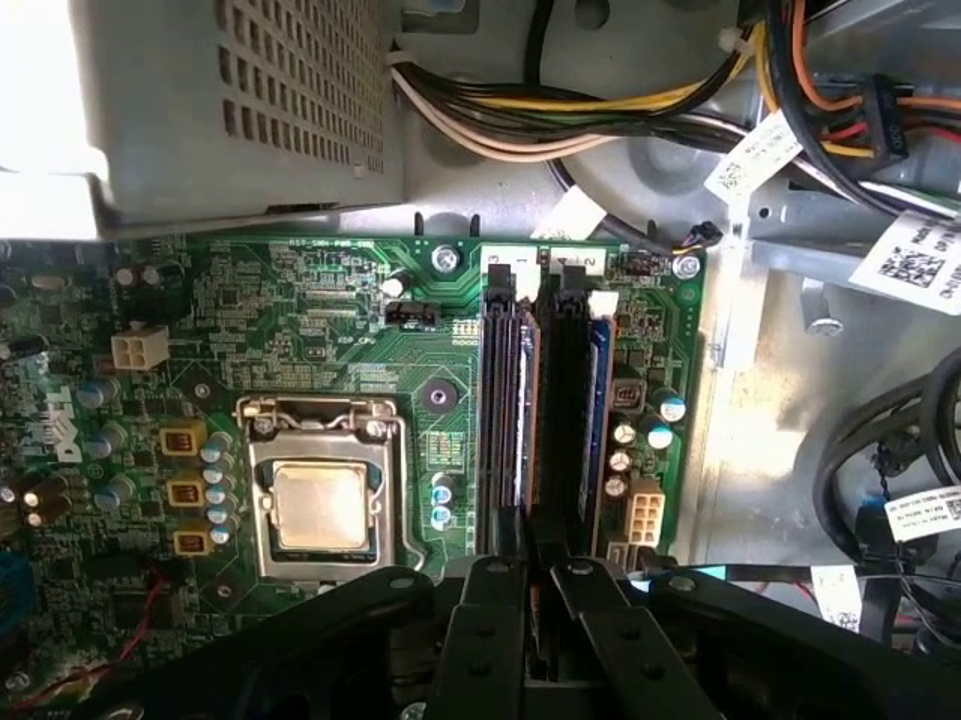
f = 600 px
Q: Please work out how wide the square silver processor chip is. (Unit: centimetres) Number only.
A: 3
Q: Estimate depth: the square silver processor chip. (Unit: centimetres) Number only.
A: 19
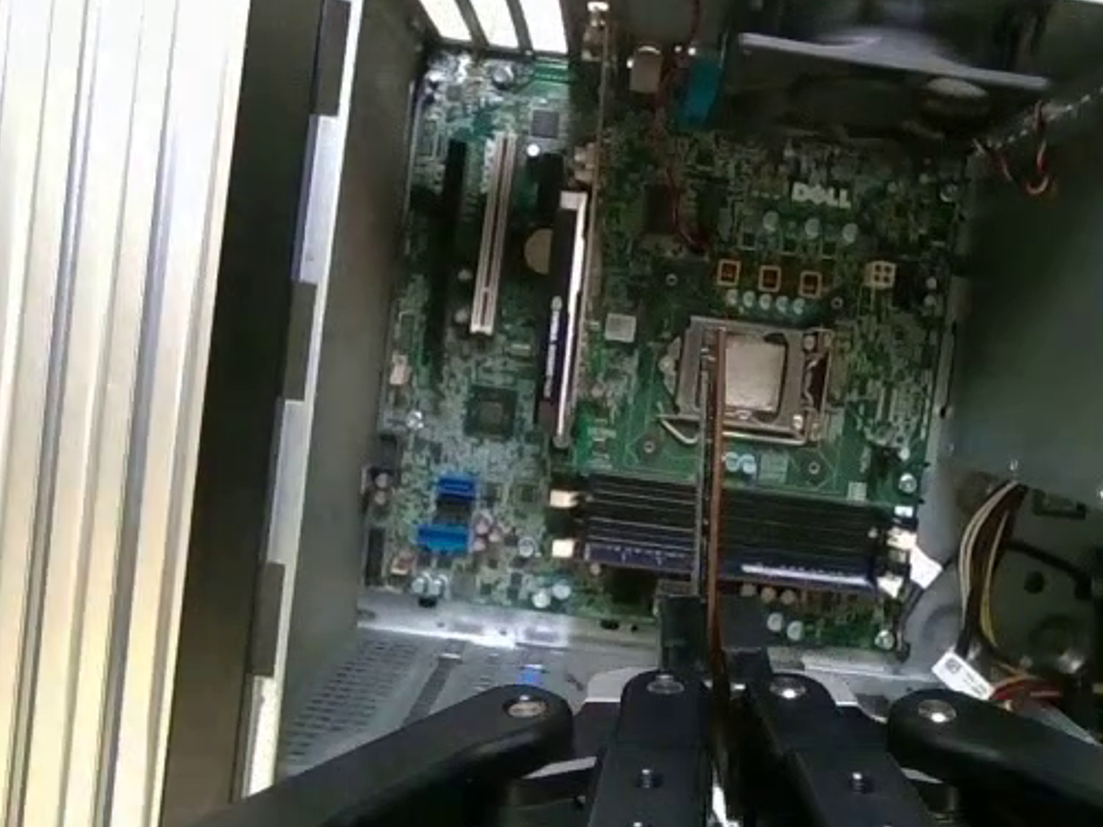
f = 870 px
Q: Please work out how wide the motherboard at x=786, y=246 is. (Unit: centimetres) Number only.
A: 25
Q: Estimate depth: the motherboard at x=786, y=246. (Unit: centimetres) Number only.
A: 39
